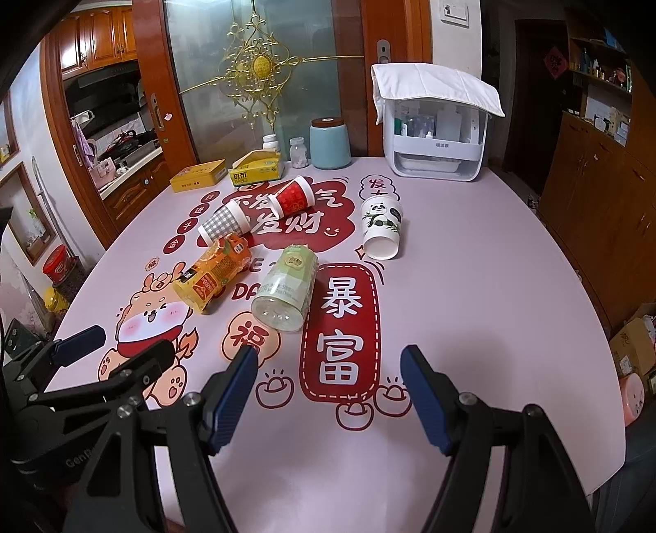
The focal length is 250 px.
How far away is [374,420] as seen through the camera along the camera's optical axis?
22.8 cm

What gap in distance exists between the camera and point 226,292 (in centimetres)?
36.2

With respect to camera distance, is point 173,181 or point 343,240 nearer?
point 343,240

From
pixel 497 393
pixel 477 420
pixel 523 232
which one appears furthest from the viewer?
pixel 523 232

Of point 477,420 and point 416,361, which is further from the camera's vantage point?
point 416,361

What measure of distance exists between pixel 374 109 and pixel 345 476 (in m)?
0.80

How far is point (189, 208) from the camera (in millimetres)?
575

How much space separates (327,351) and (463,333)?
17.5 centimetres

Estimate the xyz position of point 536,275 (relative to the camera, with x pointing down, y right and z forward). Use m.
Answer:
(-0.012, 0.367, 0.332)

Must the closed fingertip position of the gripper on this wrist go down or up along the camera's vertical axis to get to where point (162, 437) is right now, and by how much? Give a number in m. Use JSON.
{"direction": "down", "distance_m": 0.019}

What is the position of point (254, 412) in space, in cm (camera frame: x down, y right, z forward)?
(14.2, -8.2, 24.1)

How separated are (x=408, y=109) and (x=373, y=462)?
63.3 centimetres

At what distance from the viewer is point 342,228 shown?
0.44m

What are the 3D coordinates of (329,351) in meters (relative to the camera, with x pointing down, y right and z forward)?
(0.081, 0.000, 0.287)

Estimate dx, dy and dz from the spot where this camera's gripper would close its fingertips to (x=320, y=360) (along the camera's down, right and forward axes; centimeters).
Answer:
(5.3, -1.2, 15.1)

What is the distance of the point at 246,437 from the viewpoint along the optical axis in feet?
0.72

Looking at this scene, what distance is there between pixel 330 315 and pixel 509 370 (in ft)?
0.81

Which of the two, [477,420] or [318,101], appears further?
[318,101]

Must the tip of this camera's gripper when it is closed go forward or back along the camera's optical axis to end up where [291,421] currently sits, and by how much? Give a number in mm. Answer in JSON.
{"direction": "forward", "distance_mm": 104}

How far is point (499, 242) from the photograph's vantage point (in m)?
0.39

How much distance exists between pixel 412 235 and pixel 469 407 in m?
0.38

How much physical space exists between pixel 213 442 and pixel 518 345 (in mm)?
353

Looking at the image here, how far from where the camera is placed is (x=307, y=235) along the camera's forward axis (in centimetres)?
43.8

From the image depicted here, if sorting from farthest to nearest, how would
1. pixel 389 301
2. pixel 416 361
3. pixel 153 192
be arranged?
1. pixel 153 192
2. pixel 389 301
3. pixel 416 361

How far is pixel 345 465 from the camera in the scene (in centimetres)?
19.7

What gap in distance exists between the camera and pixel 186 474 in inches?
1.75

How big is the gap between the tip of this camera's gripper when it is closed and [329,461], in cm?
15.7
